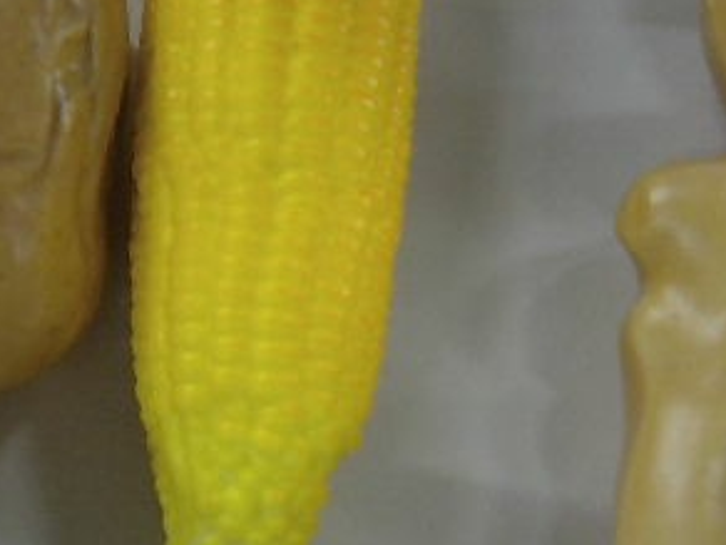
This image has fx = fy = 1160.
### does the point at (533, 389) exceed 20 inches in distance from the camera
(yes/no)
No.

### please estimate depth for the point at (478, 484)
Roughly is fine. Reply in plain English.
The distance from the camera to the point at (478, 484) is 9 inches.

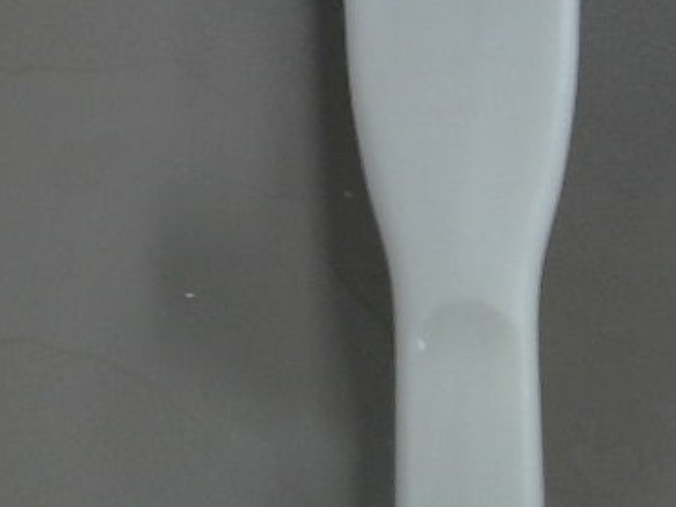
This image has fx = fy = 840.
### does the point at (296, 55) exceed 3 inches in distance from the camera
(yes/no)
Yes.

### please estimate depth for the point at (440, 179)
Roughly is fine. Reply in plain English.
The distance from the camera to the point at (440, 179) is 6 inches.

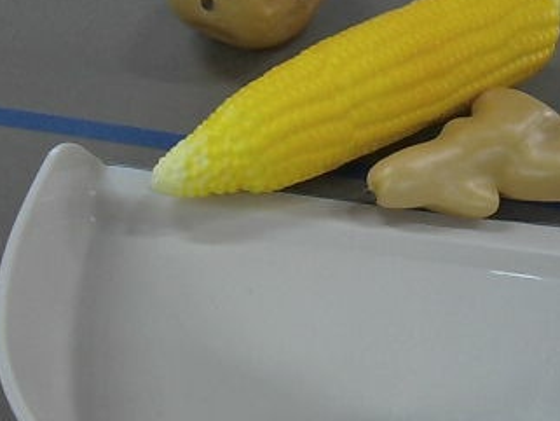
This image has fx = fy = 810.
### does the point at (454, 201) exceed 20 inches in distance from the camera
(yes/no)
No.

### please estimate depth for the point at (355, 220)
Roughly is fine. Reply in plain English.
The distance from the camera to the point at (355, 220) is 12 inches.

